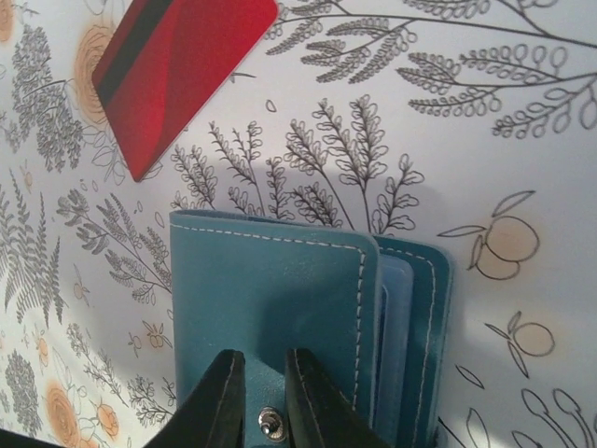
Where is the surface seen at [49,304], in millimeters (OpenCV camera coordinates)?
(-140, 46, 212)

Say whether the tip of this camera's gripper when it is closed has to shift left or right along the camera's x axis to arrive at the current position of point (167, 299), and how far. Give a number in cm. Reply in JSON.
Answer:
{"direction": "left", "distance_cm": 4.4}

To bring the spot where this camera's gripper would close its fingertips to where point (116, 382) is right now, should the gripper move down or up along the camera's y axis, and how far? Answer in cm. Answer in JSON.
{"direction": "down", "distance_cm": 4.0}

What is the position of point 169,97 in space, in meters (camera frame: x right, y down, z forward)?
(-0.045, -0.044, 0.136)

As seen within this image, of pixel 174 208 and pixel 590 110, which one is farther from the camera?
pixel 174 208

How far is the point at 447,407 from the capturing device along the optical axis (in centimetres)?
9.5

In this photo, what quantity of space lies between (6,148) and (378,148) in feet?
0.76

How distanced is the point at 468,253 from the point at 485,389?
0.099 ft

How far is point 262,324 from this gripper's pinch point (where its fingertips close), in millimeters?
11

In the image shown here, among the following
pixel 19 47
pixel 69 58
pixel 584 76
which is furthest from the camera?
pixel 19 47

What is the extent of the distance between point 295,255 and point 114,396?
0.482 feet

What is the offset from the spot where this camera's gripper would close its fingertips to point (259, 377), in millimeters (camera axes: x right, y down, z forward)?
(-3, 5, 7)

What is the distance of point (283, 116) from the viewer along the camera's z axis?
0.364 ft

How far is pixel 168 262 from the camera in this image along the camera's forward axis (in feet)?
0.48

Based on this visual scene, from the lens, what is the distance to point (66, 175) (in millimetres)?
184

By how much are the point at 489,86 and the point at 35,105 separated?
0.689ft

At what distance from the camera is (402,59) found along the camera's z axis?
91 mm

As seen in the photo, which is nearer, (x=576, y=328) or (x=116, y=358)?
(x=576, y=328)

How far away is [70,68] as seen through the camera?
17.1 cm

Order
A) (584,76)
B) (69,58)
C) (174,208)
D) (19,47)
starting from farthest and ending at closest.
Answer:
(19,47)
(69,58)
(174,208)
(584,76)

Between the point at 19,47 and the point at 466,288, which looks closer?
the point at 466,288

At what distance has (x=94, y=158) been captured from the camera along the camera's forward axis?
16.9cm

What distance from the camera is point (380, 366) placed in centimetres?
9.5

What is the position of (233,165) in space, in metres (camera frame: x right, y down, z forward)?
(-0.020, -0.018, 0.123)

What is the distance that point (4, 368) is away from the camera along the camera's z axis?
10.69 inches

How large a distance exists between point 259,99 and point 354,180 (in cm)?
3.8

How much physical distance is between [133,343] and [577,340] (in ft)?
0.51
